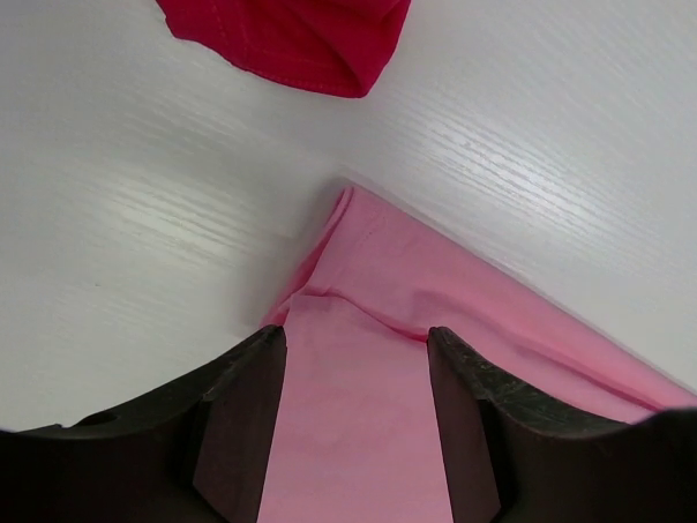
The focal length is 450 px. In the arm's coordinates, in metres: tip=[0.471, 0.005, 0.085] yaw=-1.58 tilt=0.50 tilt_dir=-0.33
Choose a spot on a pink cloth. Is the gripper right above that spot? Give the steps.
Pink cloth: pixel (354, 485)
Going straight down, the gripper lands at: (336, 264)
Offset right in the image ≈ 0.005 m
Offset up in the image ≈ -0.151 m
Image right, in the arm's axes = (cos(yaw), sin(yaw)) = (cos(-1.58), sin(-1.58)) = (-0.009, -1.000)
Image up, in the arm's axes = (-sin(yaw), cos(yaw)) = (1.000, -0.009)
Move = offset right × image right + offset up × image up = 0.005 × (-0.009, -1.000) + (-0.151) × (1.000, -0.009) = (-0.151, -0.004) m
Goal = tip + move = (0.471, 0.005) + (-0.151, -0.004) = (0.320, 0.001) m
Distance to move = √((-0.151)² + (-0.004)²) = 0.151 m
Lined up (within 0.02 m)? 0.151 ≥ 0.02, so no
